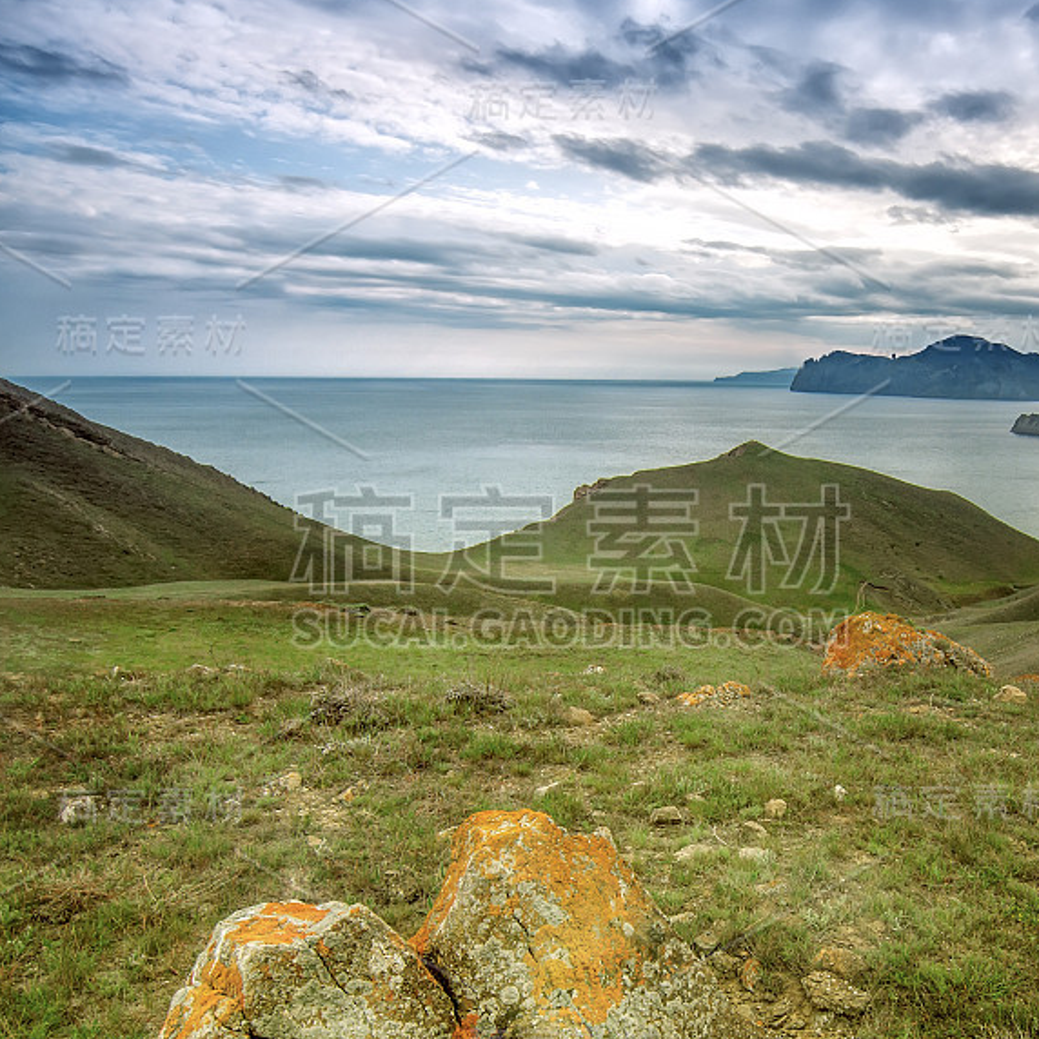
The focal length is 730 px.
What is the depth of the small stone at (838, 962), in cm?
496.5
